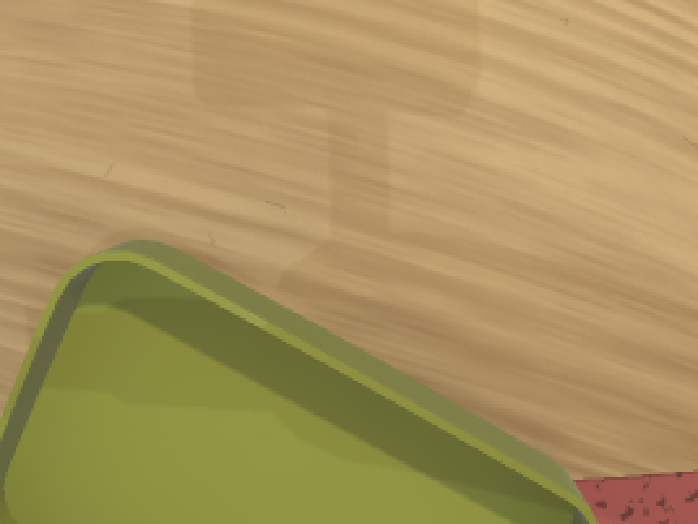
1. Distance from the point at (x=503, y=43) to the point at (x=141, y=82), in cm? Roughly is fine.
Roughly 10 cm
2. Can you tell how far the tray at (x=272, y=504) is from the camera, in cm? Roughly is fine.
Roughly 20 cm
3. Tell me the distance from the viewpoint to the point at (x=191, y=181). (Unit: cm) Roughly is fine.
Roughly 19 cm
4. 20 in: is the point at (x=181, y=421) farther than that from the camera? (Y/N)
N
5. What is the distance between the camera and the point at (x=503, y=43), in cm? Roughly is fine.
Roughly 18 cm
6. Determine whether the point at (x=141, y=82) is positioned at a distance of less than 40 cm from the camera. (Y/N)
Y
